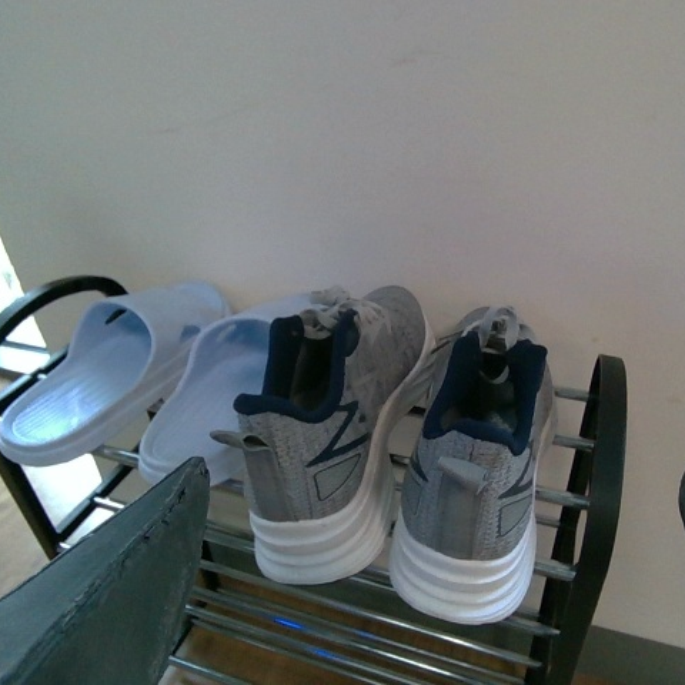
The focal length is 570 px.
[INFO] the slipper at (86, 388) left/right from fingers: left: 257 mm
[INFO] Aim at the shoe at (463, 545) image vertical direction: down
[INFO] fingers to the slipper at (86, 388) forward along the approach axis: 296 mm
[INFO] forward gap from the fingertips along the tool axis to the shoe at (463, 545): 119 mm
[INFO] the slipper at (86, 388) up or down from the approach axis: down
